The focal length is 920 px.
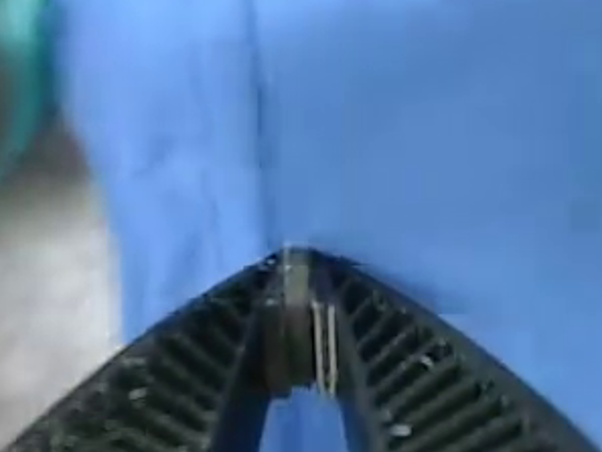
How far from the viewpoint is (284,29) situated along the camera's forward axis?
112mm

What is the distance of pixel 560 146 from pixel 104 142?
58 millimetres

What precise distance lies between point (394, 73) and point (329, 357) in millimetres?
36

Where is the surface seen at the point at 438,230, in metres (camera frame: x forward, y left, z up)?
(0.120, -0.018, -0.001)

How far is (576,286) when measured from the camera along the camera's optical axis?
121 millimetres

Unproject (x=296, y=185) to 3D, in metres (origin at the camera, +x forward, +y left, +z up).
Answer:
(0.120, 0.001, 0.005)

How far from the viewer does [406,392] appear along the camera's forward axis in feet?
0.328

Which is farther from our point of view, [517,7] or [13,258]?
[13,258]

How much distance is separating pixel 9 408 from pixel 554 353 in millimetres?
85

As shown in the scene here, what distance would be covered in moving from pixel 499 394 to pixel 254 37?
0.166 feet

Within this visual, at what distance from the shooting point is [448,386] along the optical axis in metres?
0.100

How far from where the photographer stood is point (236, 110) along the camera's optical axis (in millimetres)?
116

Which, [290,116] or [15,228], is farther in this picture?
[15,228]

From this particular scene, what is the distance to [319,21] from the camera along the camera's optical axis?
11.2 centimetres

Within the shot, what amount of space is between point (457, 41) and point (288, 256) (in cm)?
3.6

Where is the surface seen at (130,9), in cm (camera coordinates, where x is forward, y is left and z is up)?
(11.0, 2.0, 2.6)

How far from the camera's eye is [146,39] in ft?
0.367

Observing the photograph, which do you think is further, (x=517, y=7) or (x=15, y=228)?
(x=15, y=228)

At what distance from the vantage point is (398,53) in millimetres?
112

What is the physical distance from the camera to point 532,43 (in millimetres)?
110
